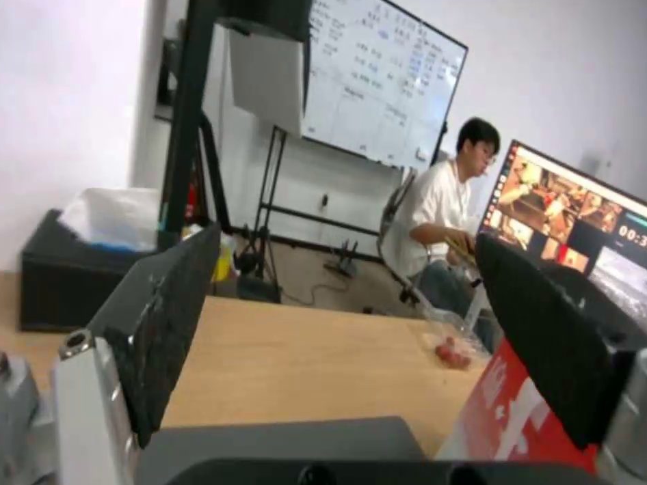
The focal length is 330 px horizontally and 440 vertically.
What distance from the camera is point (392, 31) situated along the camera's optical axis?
8.934 ft

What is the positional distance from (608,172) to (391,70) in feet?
10.333

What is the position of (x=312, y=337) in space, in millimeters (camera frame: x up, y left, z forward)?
(-151, 23, 702)

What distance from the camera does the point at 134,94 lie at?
529 millimetres

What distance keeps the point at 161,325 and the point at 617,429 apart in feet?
0.364

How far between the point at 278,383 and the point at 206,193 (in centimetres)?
226.6

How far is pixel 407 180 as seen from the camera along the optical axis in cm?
234.7

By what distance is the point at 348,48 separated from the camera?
264.2cm

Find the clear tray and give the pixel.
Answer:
(453, 341)

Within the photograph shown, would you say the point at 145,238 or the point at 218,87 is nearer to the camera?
the point at 145,238

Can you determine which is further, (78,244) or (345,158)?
(345,158)

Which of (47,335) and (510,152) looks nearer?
(47,335)

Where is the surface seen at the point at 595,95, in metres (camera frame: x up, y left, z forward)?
(1.206, -2.979, 3.626)

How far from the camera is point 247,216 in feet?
9.724

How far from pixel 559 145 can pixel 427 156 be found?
1670mm

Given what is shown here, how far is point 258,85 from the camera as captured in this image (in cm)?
172.8

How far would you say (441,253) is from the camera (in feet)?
6.862

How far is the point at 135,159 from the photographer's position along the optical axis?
0.612 meters
